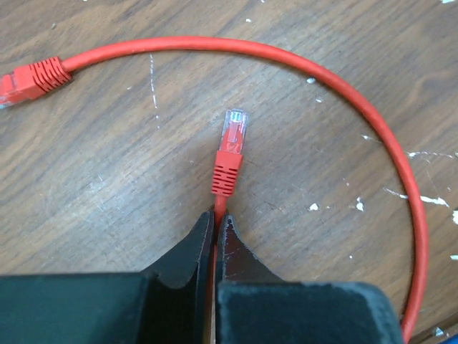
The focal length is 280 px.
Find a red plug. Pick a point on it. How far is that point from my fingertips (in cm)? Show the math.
Where the fingertips would meet: pixel (218, 220), depth ≈ 14.8 cm
Red plug: pixel (32, 80), depth ≈ 13.2 cm
Forward = object depth - fingertip depth = 13.2 - 14.8 = -1.6 cm
Right of the fingertips ≈ -8.8 cm
Down from the fingertips ≈ -6.9 cm
Distance = sqrt(forward^2 + right^2 + down^2) = sqrt((-1.6)^2 + (-8.8)^2 + (-6.9)^2) = 11.3 cm
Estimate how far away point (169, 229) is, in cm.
15.2
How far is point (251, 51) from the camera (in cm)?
14.1
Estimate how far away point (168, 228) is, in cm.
15.2
